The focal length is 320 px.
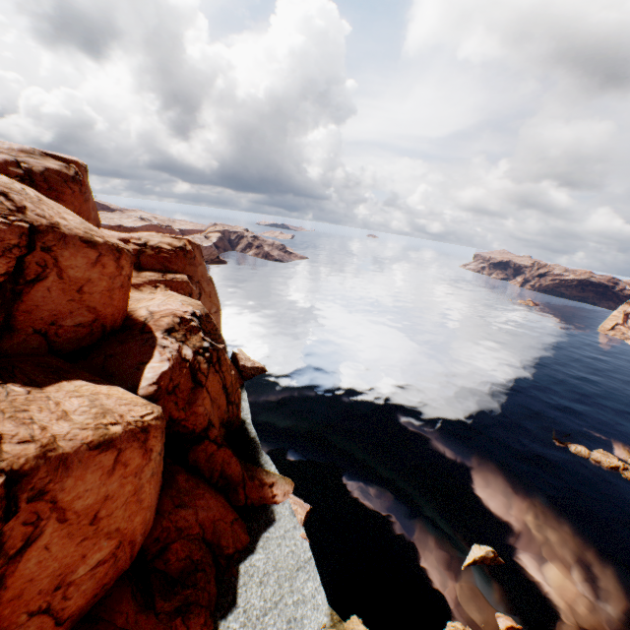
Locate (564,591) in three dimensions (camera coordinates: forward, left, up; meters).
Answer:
(26.50, -20.99, -23.23)

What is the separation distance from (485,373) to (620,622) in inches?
1681

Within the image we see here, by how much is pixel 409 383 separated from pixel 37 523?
51182 millimetres

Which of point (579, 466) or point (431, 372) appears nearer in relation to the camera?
point (579, 466)

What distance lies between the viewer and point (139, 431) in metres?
18.7

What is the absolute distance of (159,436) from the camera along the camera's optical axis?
66.6 feet

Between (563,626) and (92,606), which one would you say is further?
(563,626)

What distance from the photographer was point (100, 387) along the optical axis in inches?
789

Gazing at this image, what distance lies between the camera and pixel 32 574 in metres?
14.3

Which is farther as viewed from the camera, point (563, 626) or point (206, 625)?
point (563, 626)

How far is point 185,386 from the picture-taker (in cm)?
2662

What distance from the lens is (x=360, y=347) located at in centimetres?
6756

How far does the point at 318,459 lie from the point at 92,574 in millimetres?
23395

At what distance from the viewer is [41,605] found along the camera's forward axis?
14.8 m

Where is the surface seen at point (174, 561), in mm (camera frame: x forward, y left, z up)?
(19938, 8878, -15607)

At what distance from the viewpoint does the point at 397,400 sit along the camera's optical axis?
1983 inches

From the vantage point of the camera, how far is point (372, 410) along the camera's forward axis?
46.7m

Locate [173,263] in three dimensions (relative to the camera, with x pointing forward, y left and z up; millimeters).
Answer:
(45469, 20390, 7460)

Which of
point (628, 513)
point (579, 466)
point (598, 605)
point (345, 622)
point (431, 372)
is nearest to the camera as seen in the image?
point (345, 622)

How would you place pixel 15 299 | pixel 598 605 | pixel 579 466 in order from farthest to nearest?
pixel 579 466, pixel 598 605, pixel 15 299

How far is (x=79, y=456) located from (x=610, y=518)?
50074 mm

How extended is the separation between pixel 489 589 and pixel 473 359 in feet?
166

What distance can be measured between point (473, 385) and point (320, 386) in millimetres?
29879
